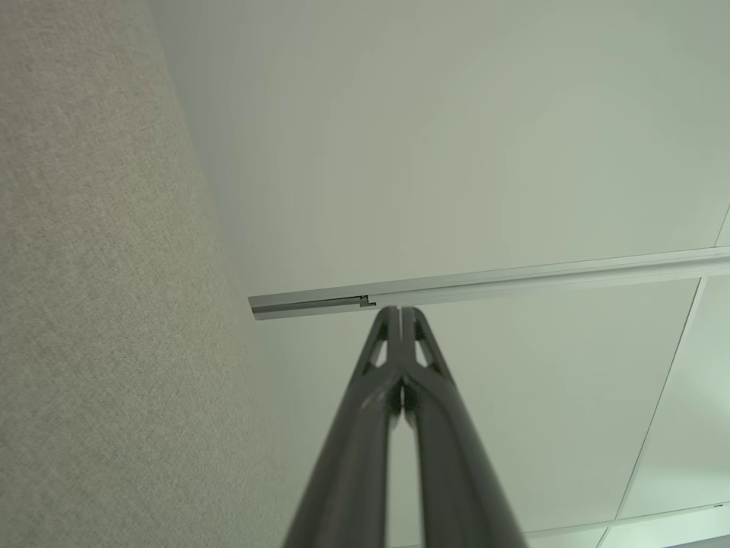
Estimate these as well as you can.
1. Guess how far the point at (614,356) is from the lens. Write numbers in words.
Eighty-six centimetres
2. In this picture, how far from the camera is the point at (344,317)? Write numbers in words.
Eighty-three centimetres
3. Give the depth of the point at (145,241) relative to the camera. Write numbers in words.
Twenty-seven centimetres
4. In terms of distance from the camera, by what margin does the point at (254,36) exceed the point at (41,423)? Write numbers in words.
Thirty-nine centimetres
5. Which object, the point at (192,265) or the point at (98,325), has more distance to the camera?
The point at (192,265)
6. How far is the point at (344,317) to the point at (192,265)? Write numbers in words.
Fifty-two centimetres
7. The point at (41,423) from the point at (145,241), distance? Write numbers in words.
Thirteen centimetres
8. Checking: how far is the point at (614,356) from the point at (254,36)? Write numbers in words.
One hundred centimetres
